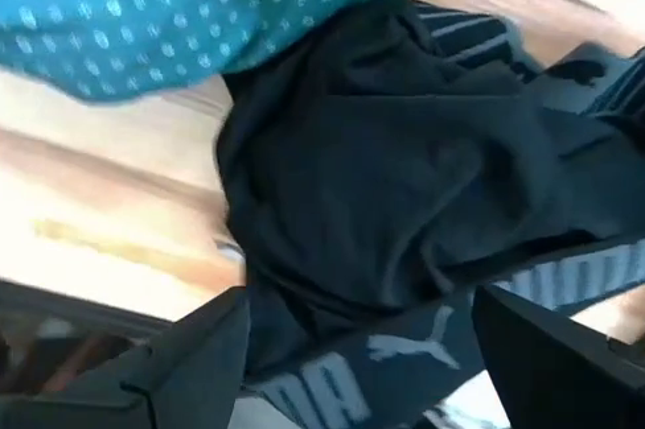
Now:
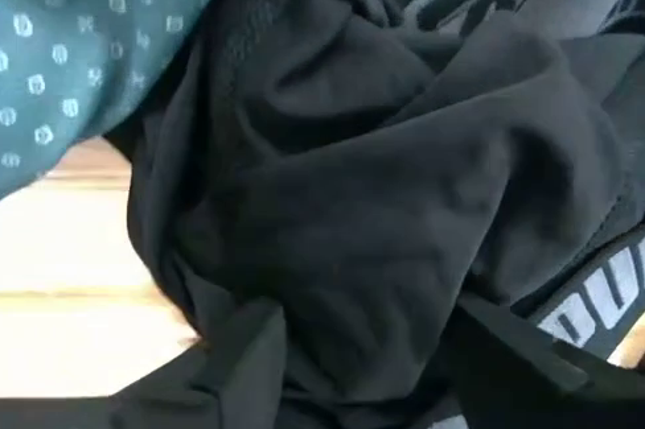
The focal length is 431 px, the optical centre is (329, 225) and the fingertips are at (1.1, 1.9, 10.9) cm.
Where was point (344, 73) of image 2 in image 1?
[391, 69]
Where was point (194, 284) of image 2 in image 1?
[237, 191]
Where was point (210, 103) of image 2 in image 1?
[304, 75]
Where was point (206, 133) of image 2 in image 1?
[293, 94]
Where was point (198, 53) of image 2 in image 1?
[307, 46]
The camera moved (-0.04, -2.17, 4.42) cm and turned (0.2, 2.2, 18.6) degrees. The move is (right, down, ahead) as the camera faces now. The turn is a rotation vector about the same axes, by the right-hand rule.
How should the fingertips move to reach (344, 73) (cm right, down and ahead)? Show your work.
Same point in image 1: (391, 69)
Lens distortion: too large to triangulate
Estimated depth ~ 10.2 cm
Right of the camera = (x - centre x) * depth / focal length = (344 - 329) * 10.2 / 431 = 0.4 cm
Down from the camera = (y - centre y) * depth / focal length = (73 - 225) * 10.2 / 431 = -3.6 cm
From the fingertips = (right, down, depth) - fingertips = (0.4, -3.6, 10.2) - (1.1, 1.9, 10.9) = (-0.7, -5.5, -0.7) cm
Between the fingers? no
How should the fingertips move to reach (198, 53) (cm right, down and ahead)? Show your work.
Same point in image 1: (307, 46)
Lens distortion: small
Corrected for the turn = (307, 46) rotated by (-0.2, -2.2, -18.6) degrees = (235, 66)
Parallax in x = 235 - 198 = 37 px
Pixels from centre = 235 - 329 = -94 px
Depth = (focal length * move right - pixels from centre * move ahead) / parallax = (431 * (-0.04) - (-94) * 4.42) / 37 = (-17.24 - (-415.48)) / 37 = 398.24 / 37 = 10.8 cm
Right of the camera = (x - centre x) * depth / focal length = (198 - 329) * 10.8 / 431 = -3.3 cm
Down from the camera = (y - centre y) * depth / focal length = (53 - 225) * 10.8 / 431 = -4.3 cm
From the fingertips = (right, down, depth) - fingertips = (-3.3, -4.3, 10.8) - (1.1, 1.9, 10.9) = (-4.4, -6.2, -0.1) cm
Between the fingers? no
